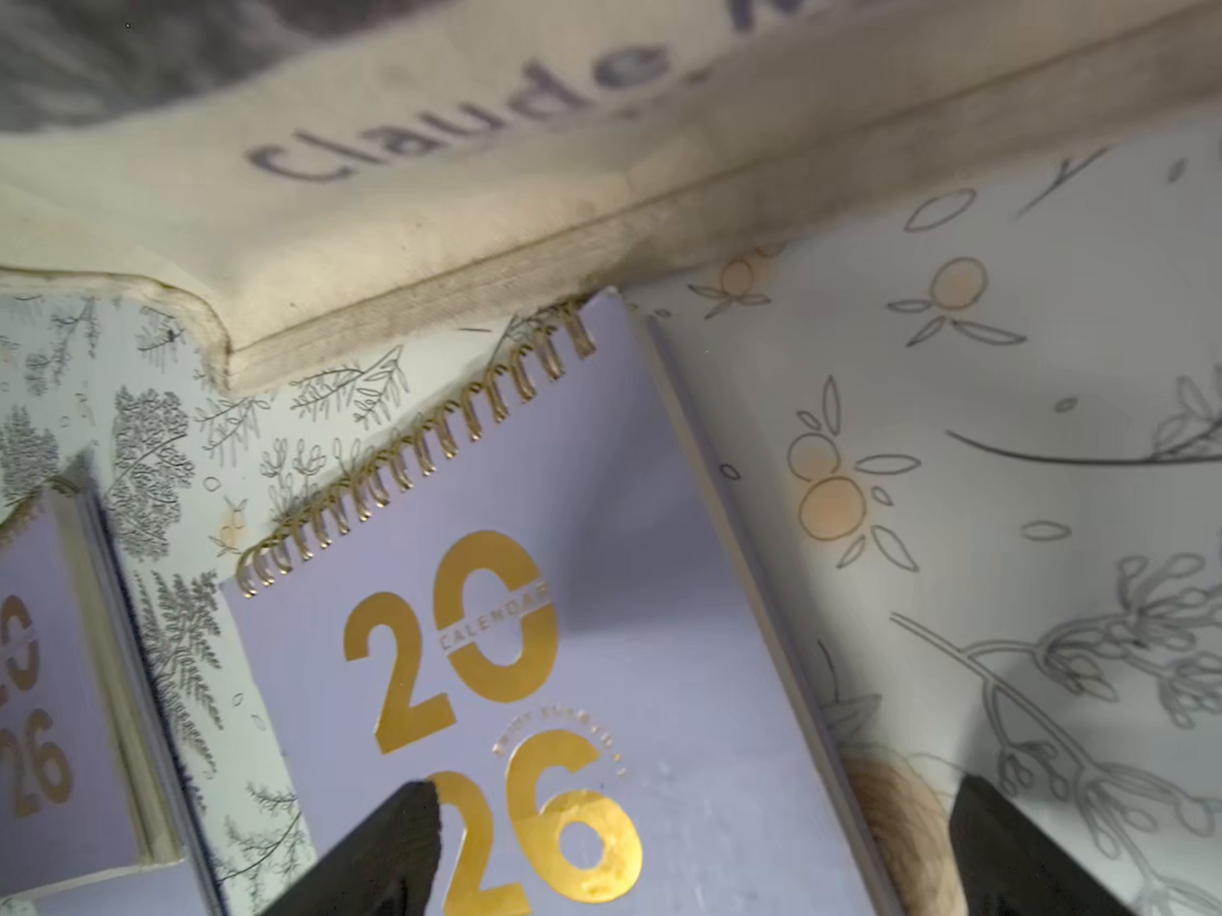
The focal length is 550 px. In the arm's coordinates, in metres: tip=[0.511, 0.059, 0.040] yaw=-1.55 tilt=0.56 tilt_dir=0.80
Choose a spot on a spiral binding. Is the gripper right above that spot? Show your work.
Spiral binding: at (265, 562)
Where the gripper would land: (714, 772)
Gap right in the image: about -0.136 m
Gap up in the image: about 0.028 m
Image right, in the arm's axes = (cos(yaw), sin(yaw)) = (cos(-1.55), sin(-1.55)) = (0.021, -1.000)
Image up, in the arm's axes = (-sin(yaw), cos(yaw)) = (1.000, 0.021)
Move = gap right * image right + gap up * image up = -0.136 * (0.021, -1.000) + 0.028 * (1.000, 0.021) = (0.025, 0.137) m
Goal = tip + move = (0.511, 0.059) + (0.025, 0.137) = (0.536, 0.196) m
Length of the move = sqrt(0.025^2 + 0.137^2) = 0.139 m
Lined up (within 0.02 m)? 0.139 >= 0.02, so no
